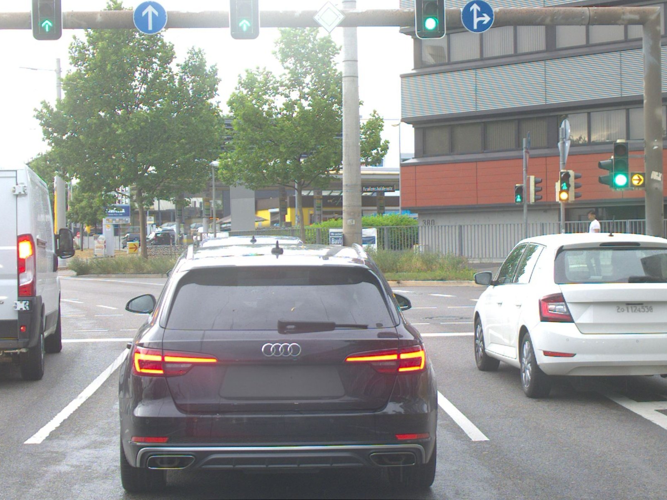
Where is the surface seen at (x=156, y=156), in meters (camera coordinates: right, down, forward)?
(-6.69, -3.53, 53.97)

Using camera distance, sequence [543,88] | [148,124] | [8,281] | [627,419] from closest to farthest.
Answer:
[627,419] → [8,281] → [148,124] → [543,88]

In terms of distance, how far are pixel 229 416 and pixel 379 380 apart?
31.0 inches

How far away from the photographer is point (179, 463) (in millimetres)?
7280

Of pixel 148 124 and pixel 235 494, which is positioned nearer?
pixel 235 494

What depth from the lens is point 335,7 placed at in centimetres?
2498

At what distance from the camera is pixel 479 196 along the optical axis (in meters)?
61.8

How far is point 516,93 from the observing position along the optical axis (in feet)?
198

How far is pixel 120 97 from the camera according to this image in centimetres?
5617

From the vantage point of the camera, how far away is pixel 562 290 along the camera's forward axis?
1238cm

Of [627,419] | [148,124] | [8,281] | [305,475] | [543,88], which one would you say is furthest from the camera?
[543,88]

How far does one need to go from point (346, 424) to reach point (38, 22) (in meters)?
19.0

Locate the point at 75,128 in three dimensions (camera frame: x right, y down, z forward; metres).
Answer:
(-10.37, -4.82, 57.17)

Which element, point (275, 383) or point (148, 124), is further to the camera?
point (148, 124)

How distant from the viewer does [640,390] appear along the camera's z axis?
1219cm

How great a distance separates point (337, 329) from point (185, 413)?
88 cm

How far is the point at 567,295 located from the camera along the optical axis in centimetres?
1223

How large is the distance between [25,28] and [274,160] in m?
24.2

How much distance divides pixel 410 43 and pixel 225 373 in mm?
18507

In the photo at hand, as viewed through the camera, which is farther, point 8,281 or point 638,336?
point 8,281

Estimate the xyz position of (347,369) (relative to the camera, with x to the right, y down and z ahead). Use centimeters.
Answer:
(7, 61, 733)

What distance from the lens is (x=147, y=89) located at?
5672 cm

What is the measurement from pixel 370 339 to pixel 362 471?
2.22 feet
